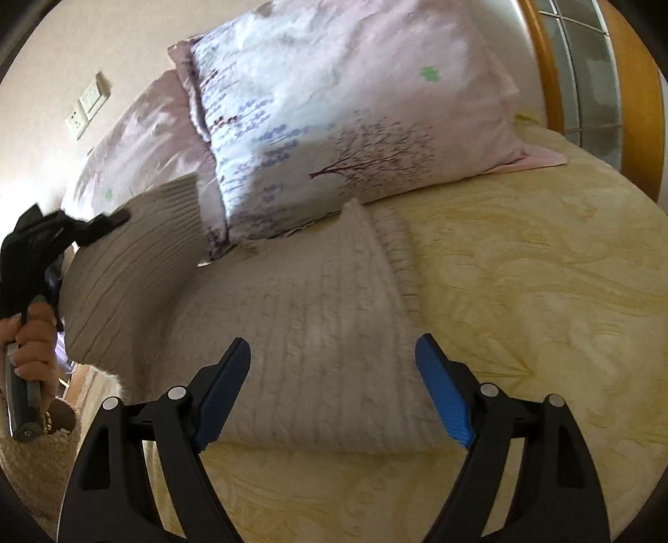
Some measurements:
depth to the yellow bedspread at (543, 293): 13 cm
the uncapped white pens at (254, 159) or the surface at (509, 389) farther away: can't see any uncapped white pens
